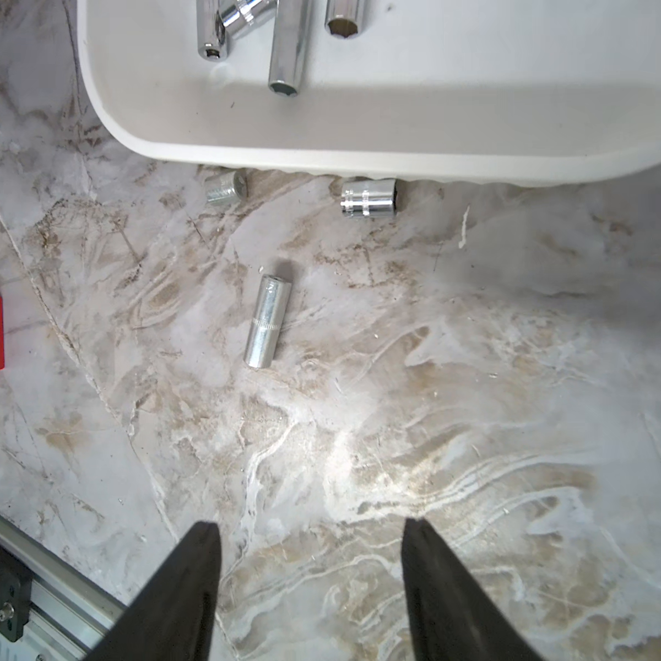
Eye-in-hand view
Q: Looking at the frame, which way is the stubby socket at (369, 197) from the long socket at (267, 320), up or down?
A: Up
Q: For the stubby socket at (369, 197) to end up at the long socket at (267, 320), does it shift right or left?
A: Left
